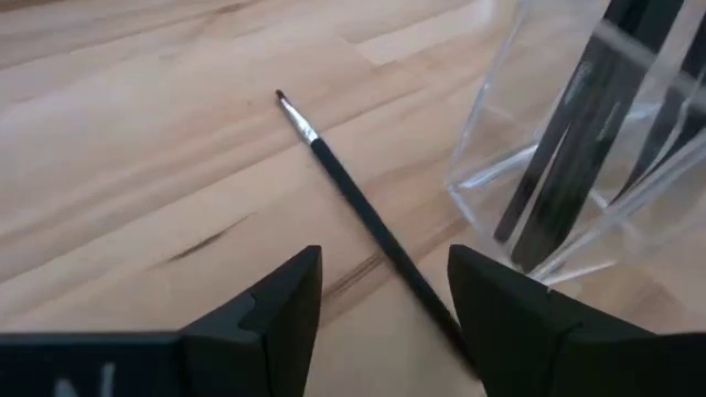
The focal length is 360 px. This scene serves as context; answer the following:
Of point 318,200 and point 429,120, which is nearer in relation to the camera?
point 318,200

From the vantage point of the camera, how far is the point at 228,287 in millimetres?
116

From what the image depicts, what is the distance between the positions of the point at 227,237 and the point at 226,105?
70 mm

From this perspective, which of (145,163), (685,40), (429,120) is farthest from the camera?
(429,120)

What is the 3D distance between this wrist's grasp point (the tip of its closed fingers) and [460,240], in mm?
38

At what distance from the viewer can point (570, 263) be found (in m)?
0.133

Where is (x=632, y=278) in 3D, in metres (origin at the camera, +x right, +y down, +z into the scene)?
(0.103, 0.028, 0.131)

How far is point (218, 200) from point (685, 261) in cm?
18.1

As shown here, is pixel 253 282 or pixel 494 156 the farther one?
pixel 494 156

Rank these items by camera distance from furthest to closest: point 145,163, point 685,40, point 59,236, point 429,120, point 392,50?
point 392,50
point 429,120
point 145,163
point 59,236
point 685,40

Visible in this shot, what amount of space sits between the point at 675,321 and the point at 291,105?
17.2 centimetres

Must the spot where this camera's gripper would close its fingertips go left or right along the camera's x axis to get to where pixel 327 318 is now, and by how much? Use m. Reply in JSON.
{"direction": "left", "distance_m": 0.019}

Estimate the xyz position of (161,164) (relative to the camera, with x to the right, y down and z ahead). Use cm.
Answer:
(-7.7, -1.5, 14.2)

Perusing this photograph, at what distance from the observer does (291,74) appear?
18.1 centimetres

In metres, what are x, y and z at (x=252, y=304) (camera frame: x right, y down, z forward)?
(-0.020, 0.020, 0.069)

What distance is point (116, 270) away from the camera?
116mm

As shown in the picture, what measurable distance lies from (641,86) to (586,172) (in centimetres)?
2.8

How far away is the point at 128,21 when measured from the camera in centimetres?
19.4

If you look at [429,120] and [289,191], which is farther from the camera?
[429,120]

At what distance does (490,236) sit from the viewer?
13.6 cm

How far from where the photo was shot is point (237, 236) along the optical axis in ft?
0.415

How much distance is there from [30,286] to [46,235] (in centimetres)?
1.8

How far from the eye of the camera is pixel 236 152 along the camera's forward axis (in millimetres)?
148

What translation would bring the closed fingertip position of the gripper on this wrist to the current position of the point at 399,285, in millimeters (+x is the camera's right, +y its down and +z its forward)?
(5, 9, 12)

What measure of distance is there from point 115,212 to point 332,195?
0.258 ft

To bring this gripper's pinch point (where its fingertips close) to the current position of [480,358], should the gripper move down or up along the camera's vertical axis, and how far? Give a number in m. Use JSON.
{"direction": "down", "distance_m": 0.019}

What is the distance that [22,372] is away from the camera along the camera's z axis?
0.115 feet
